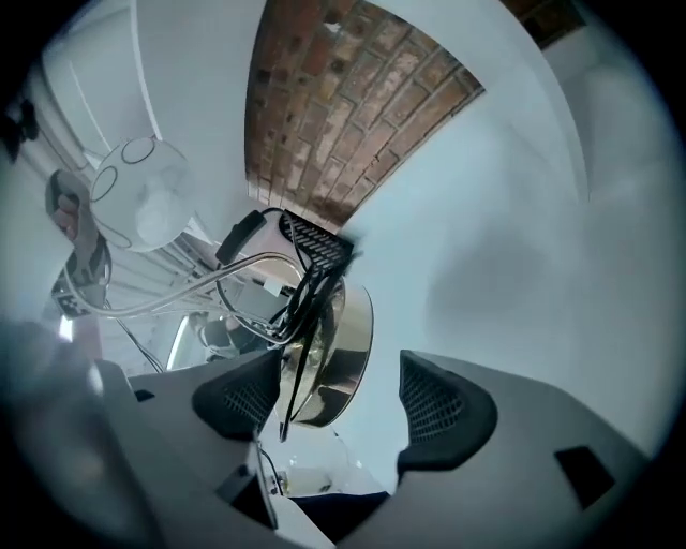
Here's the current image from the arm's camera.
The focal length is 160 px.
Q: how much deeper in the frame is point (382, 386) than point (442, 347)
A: 5.9 cm
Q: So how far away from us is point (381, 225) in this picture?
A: 50.5 cm
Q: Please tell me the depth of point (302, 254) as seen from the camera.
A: 57.7 cm
